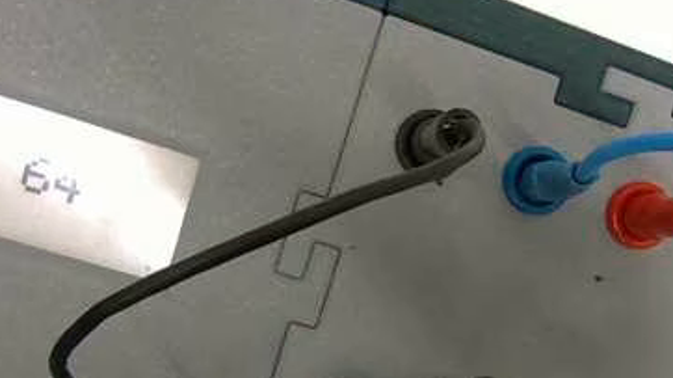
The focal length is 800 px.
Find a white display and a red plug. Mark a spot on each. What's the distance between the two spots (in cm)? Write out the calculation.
White display: at (21, 174), depth ≈ 14.7 cm
Red plug: at (651, 216), depth ≈ 15.4 cm
Gap across the image ≈ 11.9 cm
Depth gap = 15.4 - 14.7 = 0.7 cm
Total distance = √(gap across the image² + depth gap²) = √(11.9² + 0.7²) = 11.9 cm
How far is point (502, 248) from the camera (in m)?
0.161
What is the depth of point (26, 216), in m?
0.147
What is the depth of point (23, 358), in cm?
14.9
